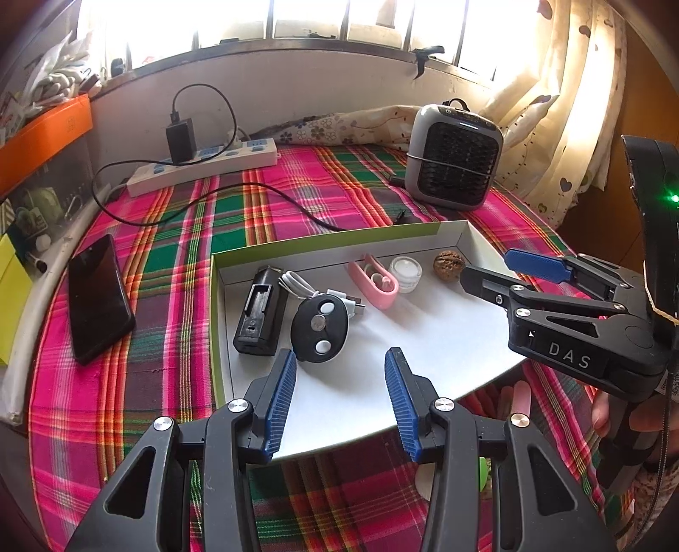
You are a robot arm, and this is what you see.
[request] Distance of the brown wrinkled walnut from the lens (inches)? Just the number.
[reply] 8.4
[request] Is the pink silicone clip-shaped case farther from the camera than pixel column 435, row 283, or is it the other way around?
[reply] pixel column 435, row 283
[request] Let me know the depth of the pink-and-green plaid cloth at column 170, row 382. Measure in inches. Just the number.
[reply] 5.7
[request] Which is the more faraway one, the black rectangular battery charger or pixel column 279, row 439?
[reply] black rectangular battery charger
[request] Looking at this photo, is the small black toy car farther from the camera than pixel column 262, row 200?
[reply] No small black toy car in this image.
